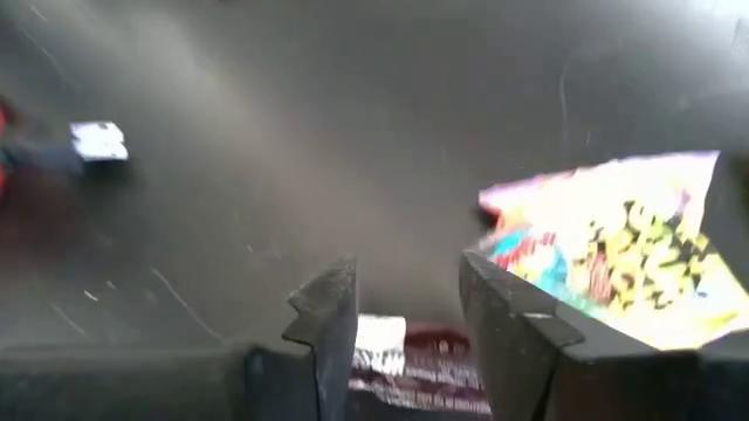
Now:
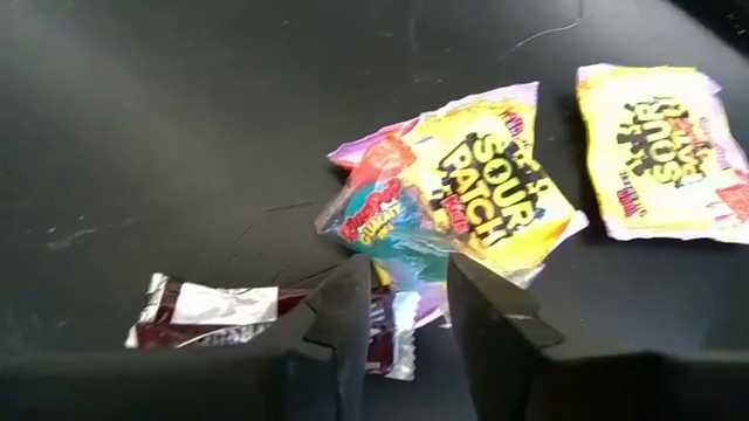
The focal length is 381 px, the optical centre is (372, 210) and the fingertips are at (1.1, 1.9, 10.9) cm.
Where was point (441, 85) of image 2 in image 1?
[591, 146]
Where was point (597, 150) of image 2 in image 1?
out of view
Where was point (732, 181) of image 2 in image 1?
out of view
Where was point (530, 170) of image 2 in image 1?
[694, 246]
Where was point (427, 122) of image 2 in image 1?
[583, 177]
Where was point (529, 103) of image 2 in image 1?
[705, 173]
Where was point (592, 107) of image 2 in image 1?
out of view
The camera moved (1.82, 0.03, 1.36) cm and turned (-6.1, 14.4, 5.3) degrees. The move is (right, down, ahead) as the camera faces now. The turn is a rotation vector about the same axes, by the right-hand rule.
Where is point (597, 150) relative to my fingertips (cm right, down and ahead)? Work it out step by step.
Same point in image 1: out of view, so can't triangulate
Estimated depth ~ 15.5 cm
Right of the camera = (x - centre x) * depth / focal length = (597 - 372) * 15.5 / 381 = 9.2 cm
Down from the camera = (y - centre y) * depth / focal length = (150 - 210) * 15.5 / 381 = -2.4 cm
Offset = (right, down, depth) - fingertips = (9.2, -2.4, 15.5) - (1.1, 1.9, 10.9) = (8.1, -4.3, 4.6) cm
Would closing now pinch that exact spot? no
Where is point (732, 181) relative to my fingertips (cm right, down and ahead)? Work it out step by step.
Same point in image 1: out of view, so can't triangulate
Estimated depth ~ 15.9 cm
Right of the camera ~ 15.2 cm
Down from the camera ~ -1.2 cm
Offset = (right, down, depth) - fingertips = (15.2, -1.2, 15.9) - (1.1, 1.9, 10.9) = (14.1, -3.1, 5.0) cm
Would closing now pinch that exact spot? no
